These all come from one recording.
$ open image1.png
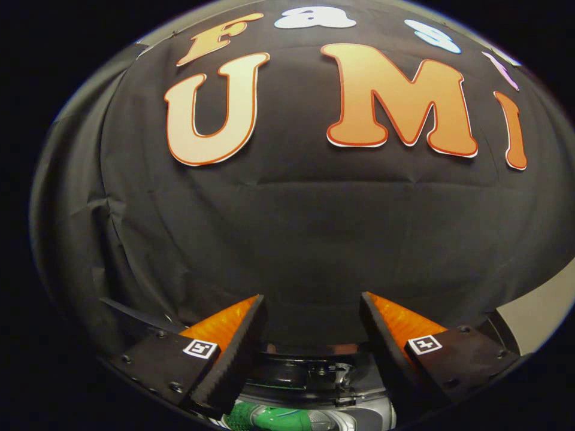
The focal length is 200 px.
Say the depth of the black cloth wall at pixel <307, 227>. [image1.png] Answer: approximately 0.405 m
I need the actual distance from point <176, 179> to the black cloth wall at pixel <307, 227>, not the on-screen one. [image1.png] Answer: approximately 0.357 m
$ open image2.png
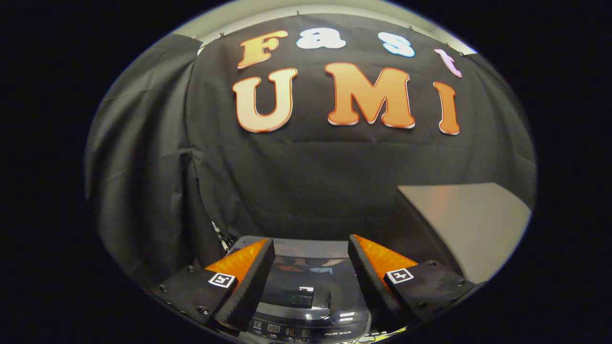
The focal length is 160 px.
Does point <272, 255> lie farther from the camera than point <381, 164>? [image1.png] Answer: yes
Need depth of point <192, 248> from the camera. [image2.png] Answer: approximately 0.628 m
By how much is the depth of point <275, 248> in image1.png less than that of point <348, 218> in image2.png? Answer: 0.228 m
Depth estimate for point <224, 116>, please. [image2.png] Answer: approximately 0.613 m
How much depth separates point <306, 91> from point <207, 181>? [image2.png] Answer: approximately 0.152 m
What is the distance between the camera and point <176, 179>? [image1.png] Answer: approximately 0.442 m
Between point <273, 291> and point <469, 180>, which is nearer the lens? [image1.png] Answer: point <469, 180>
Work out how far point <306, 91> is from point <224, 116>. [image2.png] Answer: approximately 0.405 m
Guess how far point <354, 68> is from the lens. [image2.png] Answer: approximately 0.444 m
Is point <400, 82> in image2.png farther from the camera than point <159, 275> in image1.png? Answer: no
